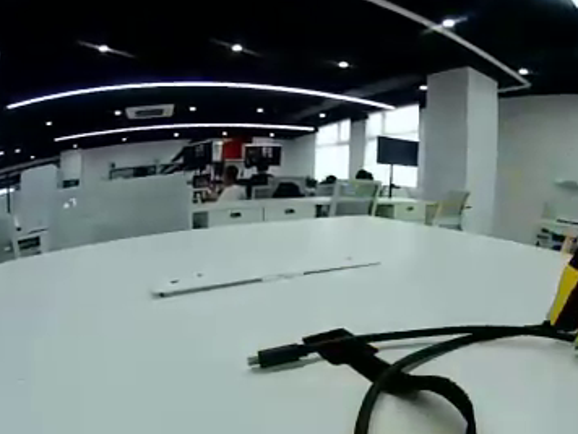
Distance of the spot at pixel 486,90 from the lens? I need it in meters. Answer in a sentence.
Answer: It's about 3.91 m away.
So how far away from us is the spot at pixel 169,260 in this picture? I need it in meters. Tell me briefly.
Answer: About 0.53 m from the camera.
What's the camera depth reading for the spot at pixel 333,431? I need it in meters. Answer in a sentence.
Answer: Its depth is about 0.13 m.
Is the spot at pixel 505,41 nearer than 1.3 m to the camera or not? Answer yes or no.
Answer: no
What distance is the spot at pixel 508,47 from the camera at? I need it in meters. Tell me briefly.
Answer: Maybe 3.26 m.
distance from camera to the spot at pixel 111,124? I need it in meters. Answer in a sentence.
Answer: I'd say 6.07 m.
How far into the scene is the spot at pixel 223,335, counting from the camera? I need it in meters. Tell me briefly.
Answer: Estimated at 0.24 m.
